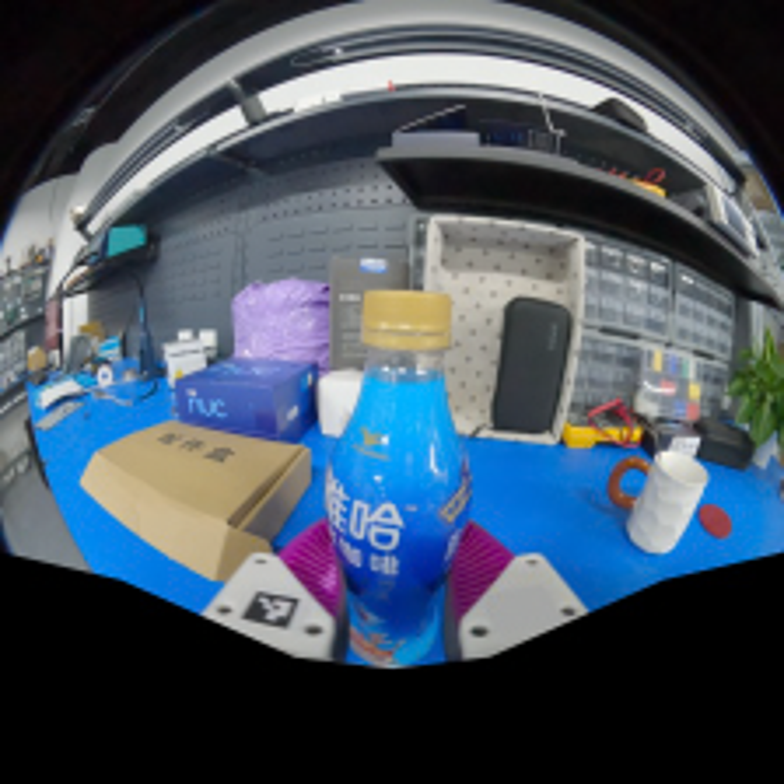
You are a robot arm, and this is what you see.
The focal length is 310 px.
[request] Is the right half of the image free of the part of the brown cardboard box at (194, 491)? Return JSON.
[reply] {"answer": "yes"}
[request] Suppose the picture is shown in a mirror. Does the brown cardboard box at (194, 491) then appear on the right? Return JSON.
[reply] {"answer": "yes"}
